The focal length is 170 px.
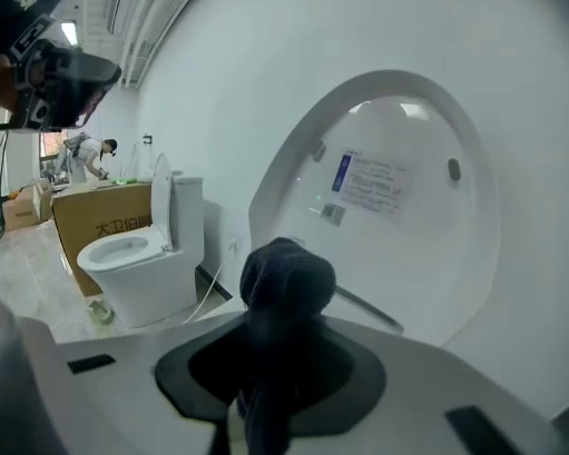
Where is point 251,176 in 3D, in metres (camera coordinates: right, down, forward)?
(-0.117, -0.182, 0.571)

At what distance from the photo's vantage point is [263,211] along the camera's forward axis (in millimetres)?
358

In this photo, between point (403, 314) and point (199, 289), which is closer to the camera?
point (403, 314)

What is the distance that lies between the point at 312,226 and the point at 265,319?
0.853 ft

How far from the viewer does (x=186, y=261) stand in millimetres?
721

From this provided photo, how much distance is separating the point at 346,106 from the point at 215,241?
0.816 metres

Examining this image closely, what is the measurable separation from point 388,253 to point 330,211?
0.408 feet

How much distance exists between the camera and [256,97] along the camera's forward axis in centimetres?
47.0

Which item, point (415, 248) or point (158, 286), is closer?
point (415, 248)

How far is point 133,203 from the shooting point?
77.0 centimetres

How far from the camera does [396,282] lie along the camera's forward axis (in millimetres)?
235

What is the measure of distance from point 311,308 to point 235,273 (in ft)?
2.507

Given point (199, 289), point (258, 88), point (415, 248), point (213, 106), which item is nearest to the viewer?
point (415, 248)

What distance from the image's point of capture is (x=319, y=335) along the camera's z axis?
0.076 m

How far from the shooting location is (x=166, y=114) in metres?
1.032

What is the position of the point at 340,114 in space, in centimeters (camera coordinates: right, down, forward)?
(11.5, -22.8, 29.5)

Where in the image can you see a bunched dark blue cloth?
(285, 280)

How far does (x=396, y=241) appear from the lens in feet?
0.784
